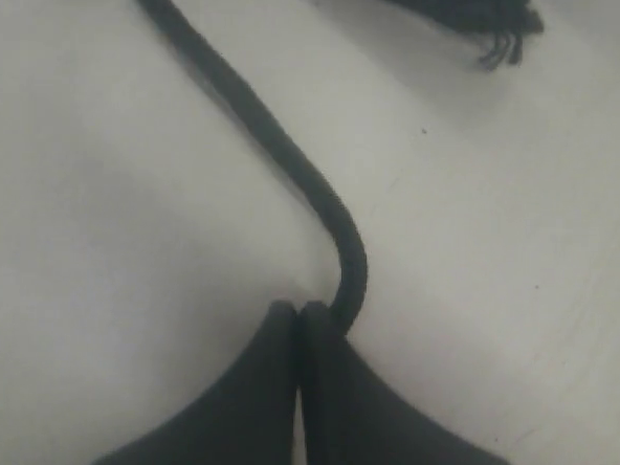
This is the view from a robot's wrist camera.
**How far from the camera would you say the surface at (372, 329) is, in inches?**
Approximately 5.6 inches

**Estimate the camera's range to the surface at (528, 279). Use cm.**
Approximately 15.0 centimetres

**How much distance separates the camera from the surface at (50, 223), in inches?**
Approximately 5.4 inches

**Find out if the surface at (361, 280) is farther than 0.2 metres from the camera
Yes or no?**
No

